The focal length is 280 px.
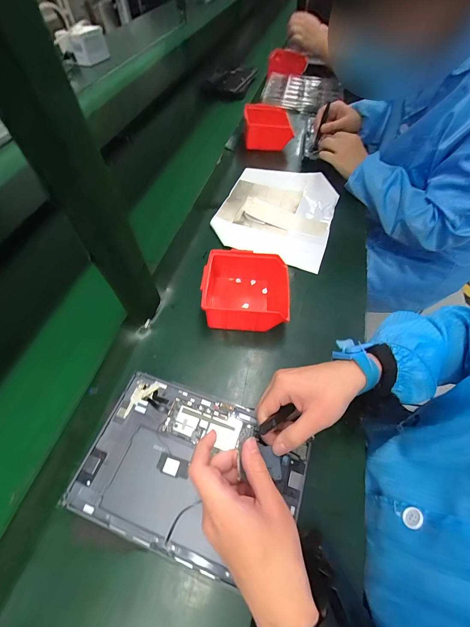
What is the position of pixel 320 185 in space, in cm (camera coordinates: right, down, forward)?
(20.6, -30.6, 66.1)

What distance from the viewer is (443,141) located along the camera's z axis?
53.2 cm

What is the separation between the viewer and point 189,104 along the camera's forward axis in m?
1.120

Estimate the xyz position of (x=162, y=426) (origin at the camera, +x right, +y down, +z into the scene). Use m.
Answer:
(-0.094, 0.146, 0.356)

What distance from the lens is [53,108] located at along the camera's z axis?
0.711 feet

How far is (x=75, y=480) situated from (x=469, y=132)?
0.809 meters

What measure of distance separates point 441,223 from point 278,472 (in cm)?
55.8

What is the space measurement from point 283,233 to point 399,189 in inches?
11.27

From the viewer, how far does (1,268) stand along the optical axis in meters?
0.739

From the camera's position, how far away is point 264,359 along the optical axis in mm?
425

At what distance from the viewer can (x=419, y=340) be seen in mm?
324

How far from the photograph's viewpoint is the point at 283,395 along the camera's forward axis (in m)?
0.288

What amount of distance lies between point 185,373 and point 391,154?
705 millimetres

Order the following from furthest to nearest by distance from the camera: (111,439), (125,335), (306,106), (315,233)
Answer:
(306,106), (315,233), (125,335), (111,439)

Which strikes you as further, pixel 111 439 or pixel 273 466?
pixel 111 439

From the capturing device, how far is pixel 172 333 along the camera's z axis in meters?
0.440

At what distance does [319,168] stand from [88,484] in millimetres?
740

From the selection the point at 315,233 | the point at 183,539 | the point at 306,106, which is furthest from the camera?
the point at 306,106

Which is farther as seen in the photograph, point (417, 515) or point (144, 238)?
point (144, 238)

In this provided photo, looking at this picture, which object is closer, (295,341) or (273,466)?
(273,466)

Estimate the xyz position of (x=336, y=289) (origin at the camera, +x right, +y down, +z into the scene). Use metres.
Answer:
(0.191, -0.046, 0.521)

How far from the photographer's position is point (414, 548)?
0.836 feet

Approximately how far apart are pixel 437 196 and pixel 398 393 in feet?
1.409
